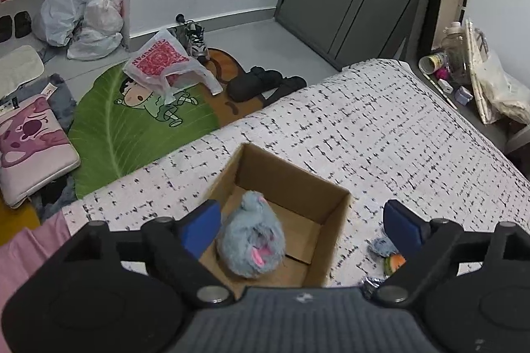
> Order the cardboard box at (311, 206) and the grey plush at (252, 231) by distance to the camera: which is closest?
The grey plush
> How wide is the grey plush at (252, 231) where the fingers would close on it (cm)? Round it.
About 8 centimeters
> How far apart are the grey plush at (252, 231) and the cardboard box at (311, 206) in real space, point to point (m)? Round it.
About 0.10 meters
